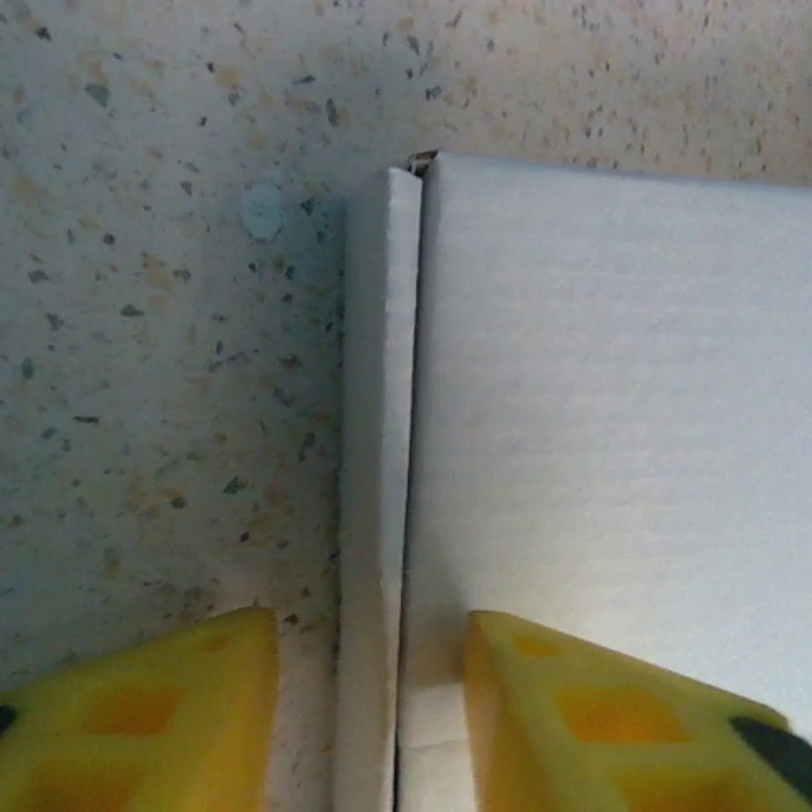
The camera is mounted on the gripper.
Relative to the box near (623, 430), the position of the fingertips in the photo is lower.
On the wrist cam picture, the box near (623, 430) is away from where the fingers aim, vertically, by 25 mm up.
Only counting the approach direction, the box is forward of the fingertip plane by 19 mm.
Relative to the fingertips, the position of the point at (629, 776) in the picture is lower.
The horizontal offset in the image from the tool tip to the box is 37 mm right.
